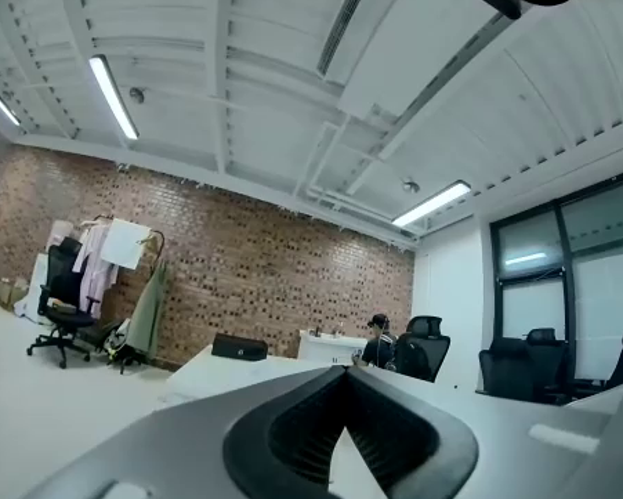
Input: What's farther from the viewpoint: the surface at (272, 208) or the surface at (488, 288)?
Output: The surface at (272, 208)
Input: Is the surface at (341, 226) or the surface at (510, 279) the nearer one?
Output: The surface at (510, 279)
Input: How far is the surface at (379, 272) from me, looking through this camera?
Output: 3.15m
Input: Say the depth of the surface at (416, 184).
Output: 2.02m
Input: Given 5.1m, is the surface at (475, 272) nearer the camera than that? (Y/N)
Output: Y
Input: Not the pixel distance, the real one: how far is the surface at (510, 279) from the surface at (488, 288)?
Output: 0.32m
